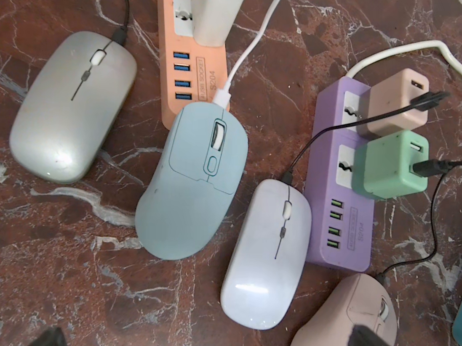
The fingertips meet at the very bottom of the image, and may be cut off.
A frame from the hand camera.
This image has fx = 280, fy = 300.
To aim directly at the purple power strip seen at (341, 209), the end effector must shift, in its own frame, down.
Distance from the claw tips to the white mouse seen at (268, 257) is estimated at 127 mm.
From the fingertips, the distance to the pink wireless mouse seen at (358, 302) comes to 183 mm.
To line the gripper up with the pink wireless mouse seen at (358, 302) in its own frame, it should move 121 mm to the right and 95 mm down.
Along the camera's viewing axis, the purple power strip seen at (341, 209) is 233 mm out.
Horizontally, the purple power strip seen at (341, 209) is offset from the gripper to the right.
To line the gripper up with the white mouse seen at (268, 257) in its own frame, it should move 47 mm to the right and 56 mm down.
